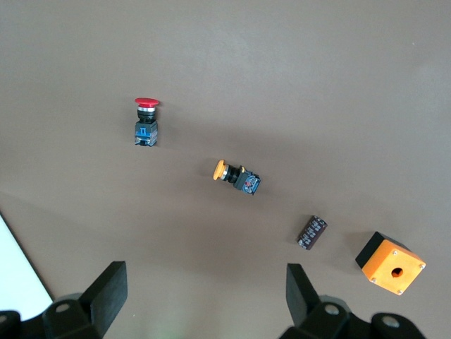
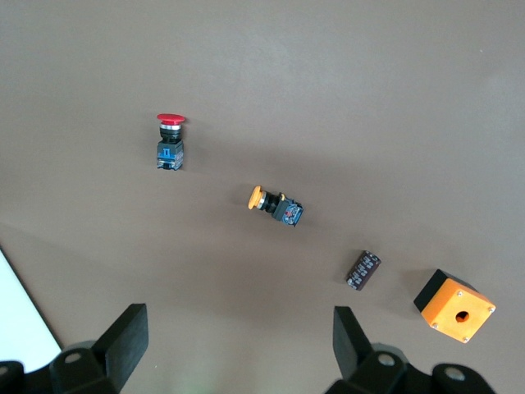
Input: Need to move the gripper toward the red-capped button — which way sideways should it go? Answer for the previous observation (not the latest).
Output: left
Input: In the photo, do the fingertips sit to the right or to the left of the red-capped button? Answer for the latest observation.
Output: right
